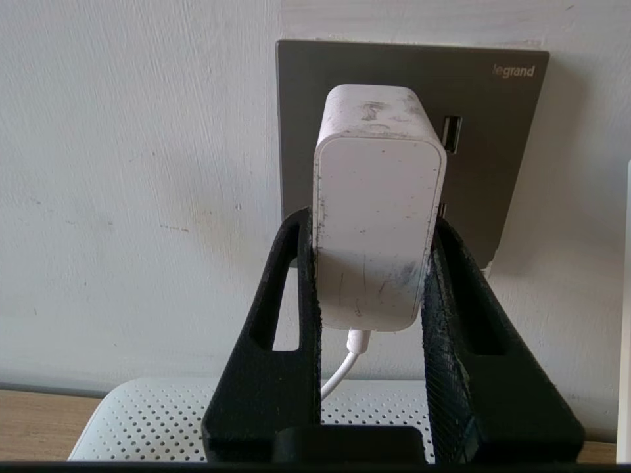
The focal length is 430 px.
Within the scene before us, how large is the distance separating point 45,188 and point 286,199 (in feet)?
0.385

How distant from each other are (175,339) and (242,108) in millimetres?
136

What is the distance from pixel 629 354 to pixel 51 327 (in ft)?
0.921

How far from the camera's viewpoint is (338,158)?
0.327ft

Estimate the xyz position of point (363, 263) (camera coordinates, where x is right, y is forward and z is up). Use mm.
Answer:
(12, 113, -7)

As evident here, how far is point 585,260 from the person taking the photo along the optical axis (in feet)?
0.595

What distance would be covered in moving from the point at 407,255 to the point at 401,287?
10mm

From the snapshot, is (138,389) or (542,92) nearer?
(542,92)

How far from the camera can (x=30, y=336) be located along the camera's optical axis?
0.826 ft

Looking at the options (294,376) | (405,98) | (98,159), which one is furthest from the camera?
(98,159)

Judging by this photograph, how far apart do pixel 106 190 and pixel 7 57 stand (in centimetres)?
6.2

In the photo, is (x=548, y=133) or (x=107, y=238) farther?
(x=107, y=238)

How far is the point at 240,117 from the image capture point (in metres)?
0.173

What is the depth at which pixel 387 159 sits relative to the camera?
99 mm

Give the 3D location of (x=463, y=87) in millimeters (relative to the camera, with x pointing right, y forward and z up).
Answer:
(51, 148, 52)

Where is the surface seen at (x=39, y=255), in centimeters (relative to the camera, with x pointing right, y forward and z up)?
(-14.2, 22.2, -1.0)

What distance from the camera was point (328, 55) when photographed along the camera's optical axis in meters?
0.149

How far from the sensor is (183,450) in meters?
0.199

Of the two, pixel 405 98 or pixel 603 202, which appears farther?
pixel 603 202

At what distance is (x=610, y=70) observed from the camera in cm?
14.7

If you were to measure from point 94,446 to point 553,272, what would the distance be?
225mm

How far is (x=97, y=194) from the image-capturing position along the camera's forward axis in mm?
200

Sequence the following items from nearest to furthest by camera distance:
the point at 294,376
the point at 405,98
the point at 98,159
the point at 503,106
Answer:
1. the point at 294,376
2. the point at 405,98
3. the point at 503,106
4. the point at 98,159
